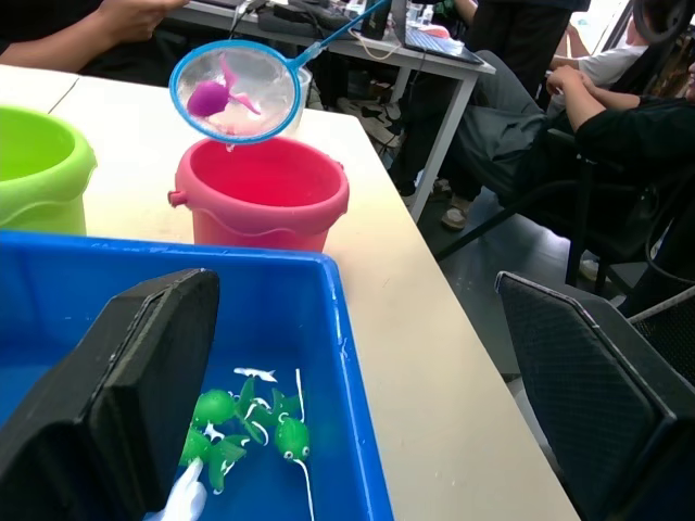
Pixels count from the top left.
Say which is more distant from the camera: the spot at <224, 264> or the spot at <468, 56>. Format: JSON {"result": "spot at <468, 56>"}
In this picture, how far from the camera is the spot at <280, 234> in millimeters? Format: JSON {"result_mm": 262}
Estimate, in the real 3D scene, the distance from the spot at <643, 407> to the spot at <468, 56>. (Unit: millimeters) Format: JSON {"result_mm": 1112}
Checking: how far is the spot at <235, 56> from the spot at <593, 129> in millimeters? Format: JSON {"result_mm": 922}
